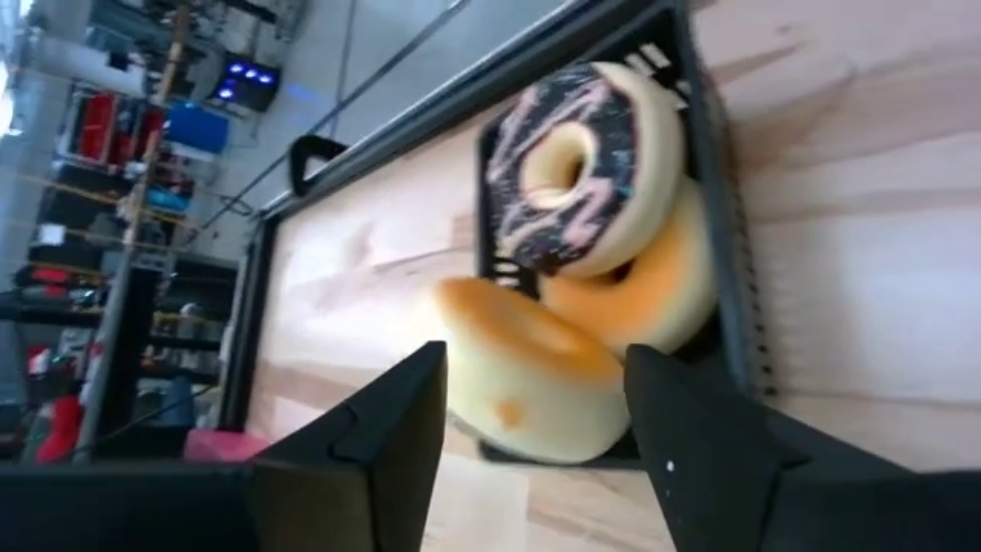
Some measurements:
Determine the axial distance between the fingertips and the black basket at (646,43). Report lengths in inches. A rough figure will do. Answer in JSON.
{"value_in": 4}
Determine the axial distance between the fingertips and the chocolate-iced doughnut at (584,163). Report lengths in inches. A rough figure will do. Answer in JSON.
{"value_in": 4}
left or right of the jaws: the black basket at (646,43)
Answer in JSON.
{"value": "right"}
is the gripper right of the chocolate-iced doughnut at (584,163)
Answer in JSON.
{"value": false}
